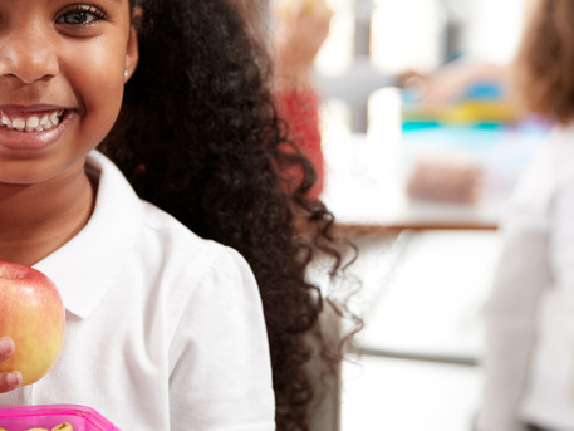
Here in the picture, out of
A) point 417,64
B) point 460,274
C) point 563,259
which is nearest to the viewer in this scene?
point 563,259

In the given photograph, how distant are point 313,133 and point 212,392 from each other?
39 centimetres

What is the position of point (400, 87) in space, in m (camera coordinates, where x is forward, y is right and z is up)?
(2.81, 0.27, 0.30)

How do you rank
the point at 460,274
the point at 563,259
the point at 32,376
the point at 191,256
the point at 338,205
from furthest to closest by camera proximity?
1. the point at 460,274
2. the point at 563,259
3. the point at 338,205
4. the point at 191,256
5. the point at 32,376

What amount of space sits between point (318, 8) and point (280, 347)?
105 cm

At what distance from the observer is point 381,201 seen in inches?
89.5

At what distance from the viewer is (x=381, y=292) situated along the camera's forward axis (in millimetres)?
1315

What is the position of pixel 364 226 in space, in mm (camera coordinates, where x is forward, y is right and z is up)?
(1298, 85, -12)

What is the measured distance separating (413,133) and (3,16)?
69.9 inches

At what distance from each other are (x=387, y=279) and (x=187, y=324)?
17.3 inches

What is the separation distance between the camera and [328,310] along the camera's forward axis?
3.77 feet

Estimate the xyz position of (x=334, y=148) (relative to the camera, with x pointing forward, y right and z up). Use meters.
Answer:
(1.39, 0.06, 0.08)

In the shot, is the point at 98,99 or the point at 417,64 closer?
the point at 98,99

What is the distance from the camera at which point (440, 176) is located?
2.33 metres

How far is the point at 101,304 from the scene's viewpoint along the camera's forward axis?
3.15 ft

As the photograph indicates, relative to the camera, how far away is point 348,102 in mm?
2784

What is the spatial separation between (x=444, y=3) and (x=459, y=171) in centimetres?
425

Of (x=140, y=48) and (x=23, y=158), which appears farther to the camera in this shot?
(x=140, y=48)

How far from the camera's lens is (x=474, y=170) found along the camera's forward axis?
2373 millimetres

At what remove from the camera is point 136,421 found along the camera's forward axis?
0.95 metres

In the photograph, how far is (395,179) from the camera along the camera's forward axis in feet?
8.17

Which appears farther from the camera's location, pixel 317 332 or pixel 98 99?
pixel 317 332

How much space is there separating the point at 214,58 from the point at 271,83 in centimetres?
9
